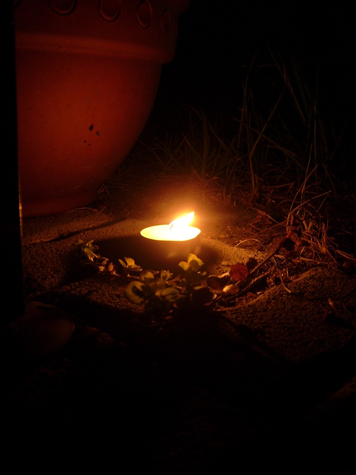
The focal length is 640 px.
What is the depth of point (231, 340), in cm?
33.2
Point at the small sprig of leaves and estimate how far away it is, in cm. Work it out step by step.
Position in the image: (180, 284)
Opposite edges: (81, 260), (282, 282)
Apparent size = sqrt((282 - 81)^2 + (282 - 260)^2) = 202 px
Actual size ≈ 11.8 cm
Depth = focal length * actual size / apparent size = 640 * 11.8 / 202 = 37.4 cm
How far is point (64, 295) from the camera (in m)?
0.375
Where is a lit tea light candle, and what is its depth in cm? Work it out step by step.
Position in the image: (172, 240)
Opposite edges: (145, 246), (200, 234)
Apparent size = sqrt((200 - 145)^2 + (246 - 234)^2) = 56 px
Actual size ≈ 3.6 cm
Depth = focal length * actual size / apparent size = 640 * 3.6 / 56 = 41.1 cm
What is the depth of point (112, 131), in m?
0.506
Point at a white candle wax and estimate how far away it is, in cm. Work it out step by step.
Position in the image: (170, 232)
Opposite edges: (140, 232), (200, 232)
Apparent size = 200 - 140 = 60 px
Actual size ≈ 4.0 cm
Depth = focal length * actual size / apparent size = 640 * 4.0 / 60 = 42.7 cm
